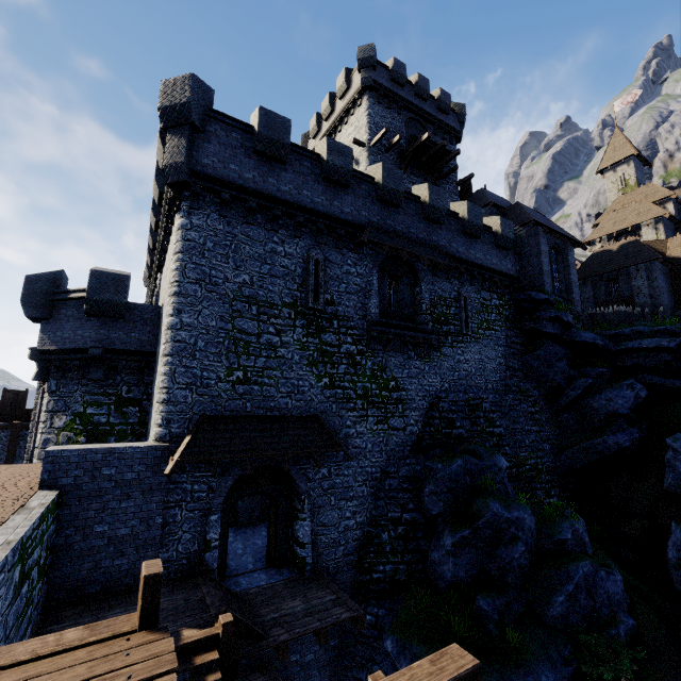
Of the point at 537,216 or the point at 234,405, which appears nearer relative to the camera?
the point at 234,405

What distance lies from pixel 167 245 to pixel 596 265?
35075 millimetres

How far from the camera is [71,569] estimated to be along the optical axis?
901 centimetres

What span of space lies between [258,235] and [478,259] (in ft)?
42.7

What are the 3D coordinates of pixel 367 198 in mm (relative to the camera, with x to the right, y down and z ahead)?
(1281, -6708, 16078)

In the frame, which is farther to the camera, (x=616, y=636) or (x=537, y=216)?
(x=537, y=216)

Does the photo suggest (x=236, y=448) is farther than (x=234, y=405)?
No

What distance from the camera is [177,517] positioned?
1051cm

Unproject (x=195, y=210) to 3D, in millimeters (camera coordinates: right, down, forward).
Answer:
(-5229, -4692, 12258)

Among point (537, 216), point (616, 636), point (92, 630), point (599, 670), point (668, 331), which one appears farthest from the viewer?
point (537, 216)

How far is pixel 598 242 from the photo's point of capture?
35.8 meters

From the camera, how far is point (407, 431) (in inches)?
617

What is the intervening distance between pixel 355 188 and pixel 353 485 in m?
13.1

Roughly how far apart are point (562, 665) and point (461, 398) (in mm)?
9871

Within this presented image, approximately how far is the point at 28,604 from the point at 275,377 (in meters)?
8.11

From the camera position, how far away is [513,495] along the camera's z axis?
53.1 feet

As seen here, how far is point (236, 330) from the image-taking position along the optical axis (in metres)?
12.3

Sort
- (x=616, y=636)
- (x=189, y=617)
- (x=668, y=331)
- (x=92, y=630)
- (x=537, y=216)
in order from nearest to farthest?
(x=92, y=630), (x=189, y=617), (x=616, y=636), (x=668, y=331), (x=537, y=216)

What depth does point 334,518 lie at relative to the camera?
1318 centimetres

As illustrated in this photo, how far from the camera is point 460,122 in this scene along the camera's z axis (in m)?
30.6

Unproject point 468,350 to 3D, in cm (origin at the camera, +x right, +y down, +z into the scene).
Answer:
(707, 56, 1877)

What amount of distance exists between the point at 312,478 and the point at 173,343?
7018 millimetres

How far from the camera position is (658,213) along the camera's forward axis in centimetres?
3206
